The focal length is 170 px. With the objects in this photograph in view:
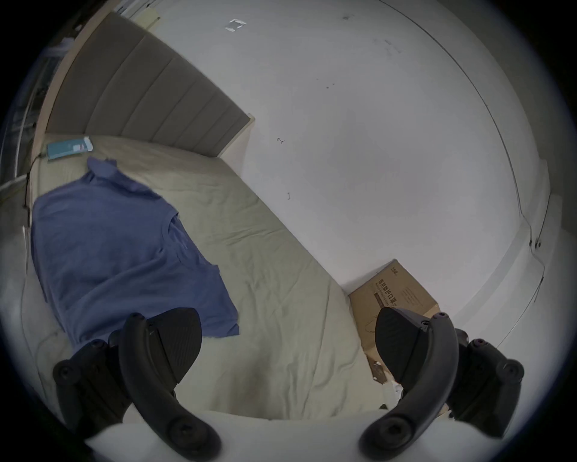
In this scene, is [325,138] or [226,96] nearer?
[226,96]

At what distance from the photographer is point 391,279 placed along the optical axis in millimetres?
1072

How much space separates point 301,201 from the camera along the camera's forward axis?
3.813ft

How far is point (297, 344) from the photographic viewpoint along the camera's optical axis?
17.39 inches

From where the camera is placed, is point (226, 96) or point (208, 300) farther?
point (226, 96)

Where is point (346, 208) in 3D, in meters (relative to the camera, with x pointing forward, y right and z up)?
(1.140, 0.398, 0.162)

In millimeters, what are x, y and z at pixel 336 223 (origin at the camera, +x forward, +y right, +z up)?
(1175, 336, 60)

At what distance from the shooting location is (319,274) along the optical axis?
107.3 cm

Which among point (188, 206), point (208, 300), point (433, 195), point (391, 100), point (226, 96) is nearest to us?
point (208, 300)

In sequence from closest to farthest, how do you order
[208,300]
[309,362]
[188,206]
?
[208,300] < [309,362] < [188,206]

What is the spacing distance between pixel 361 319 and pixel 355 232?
2.010ft

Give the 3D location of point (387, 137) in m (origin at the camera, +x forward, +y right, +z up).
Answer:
(0.964, 0.700, 0.666)

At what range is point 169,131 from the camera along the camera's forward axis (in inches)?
21.18

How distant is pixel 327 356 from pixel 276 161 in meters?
1.130

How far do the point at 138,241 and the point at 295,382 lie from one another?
1.601 feet

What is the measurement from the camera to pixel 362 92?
0.888 m

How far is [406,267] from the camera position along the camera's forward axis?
3.934 ft

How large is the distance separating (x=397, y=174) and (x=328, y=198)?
556 millimetres

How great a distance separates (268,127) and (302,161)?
0.347 meters

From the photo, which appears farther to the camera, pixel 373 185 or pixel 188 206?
pixel 373 185

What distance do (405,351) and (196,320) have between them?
111 millimetres

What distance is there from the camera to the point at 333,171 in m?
1.083

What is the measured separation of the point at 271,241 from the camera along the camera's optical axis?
2.718 feet
